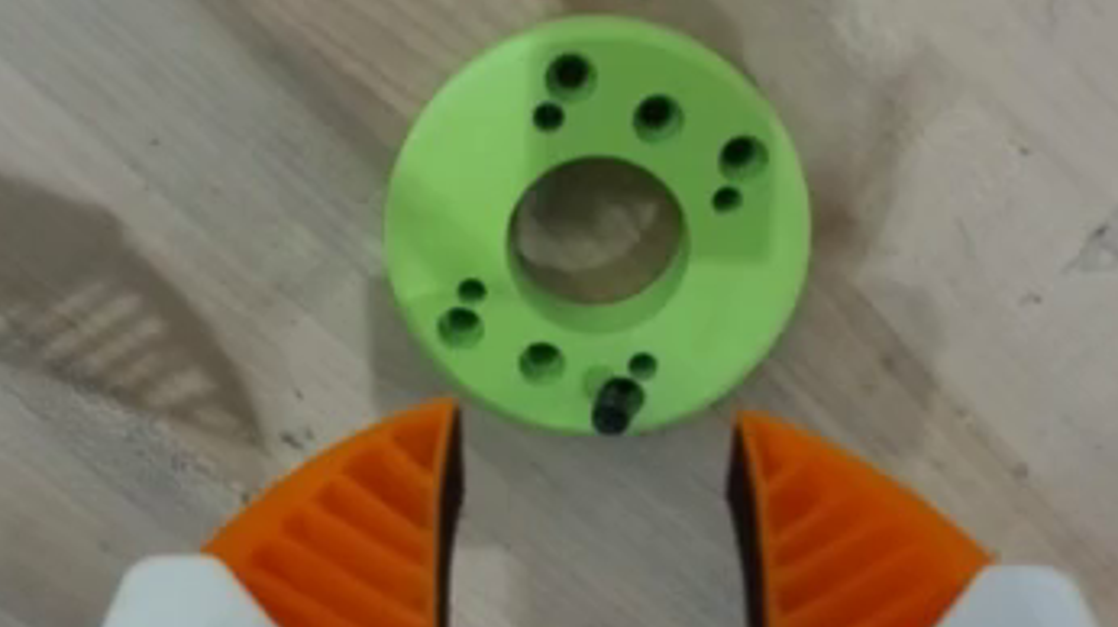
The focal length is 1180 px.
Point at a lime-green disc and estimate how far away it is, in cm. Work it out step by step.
Position in the image: (602, 85)
Edge pixels: (450, 376), (745, 81)
Size in pixels = √((745 - 450)² + (376 - 81)²) = 417 px
Physical size ≈ 8.6 cm
Distance from the camera = focal length × physical size / size in pixels = 1180 × 8.6 / 417 = 24.3 cm
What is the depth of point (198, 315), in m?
0.269
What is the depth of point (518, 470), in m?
0.287
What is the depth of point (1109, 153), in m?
0.256
